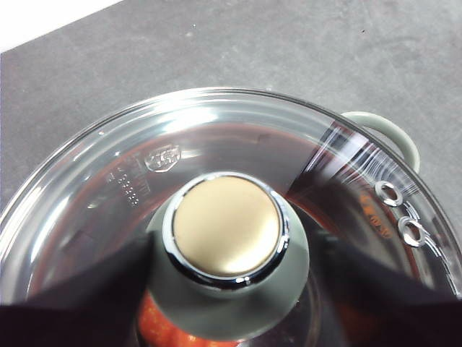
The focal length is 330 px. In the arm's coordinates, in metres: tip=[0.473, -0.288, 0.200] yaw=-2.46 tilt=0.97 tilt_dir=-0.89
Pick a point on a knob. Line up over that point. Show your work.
Knob: at (225, 226)
Spot straight below the gripper: (236, 240)
Gap right in the picture: about -0.004 m
Gap up in the picture: about 0.001 m
Picture right, in the arm's axes = (cos(yaw), sin(yaw)) = (cos(-2.46), sin(-2.46)) = (-0.777, -0.630)
Picture up, in the arm's axes = (-sin(yaw), cos(yaw)) = (0.630, -0.777)
Move = gap right * picture right + gap up * picture up = -0.004 * (-0.777, -0.630) + 0.001 * (0.630, -0.777) = (0.004, 0.002) m
Goal = tip + move = (0.473, -0.288) + (0.004, 0.002) = (0.477, -0.286) m
Length of the move = sqrt(0.004^2 + 0.002^2) = 0.004 m
Lined up already (within 0.02 m)? 0.004 < 0.02, so yes
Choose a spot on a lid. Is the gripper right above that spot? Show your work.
Lid: at (217, 138)
Spot straight below the gripper: (236, 240)
Gap right in the picture: about -0.013 m
Gap up in the picture: about 0.095 m
Picture right, in the arm's axes = (cos(yaw), sin(yaw)) = (cos(-2.46), sin(-2.46)) = (-0.777, -0.630)
Picture up, in the arm's axes = (-sin(yaw), cos(yaw)) = (0.630, -0.777)
Move = gap right * picture right + gap up * picture up = -0.013 * (-0.777, -0.630) + 0.095 * (0.630, -0.777) = (0.070, -0.066) m
Goal = tip + move = (0.473, -0.288) + (0.070, -0.066) = (0.543, -0.354) m
Length of the move = sqrt(0.070^2 + (-0.066)^2) = 0.096 m
Lined up (within 0.02 m)? 0.096 >= 0.02, so no
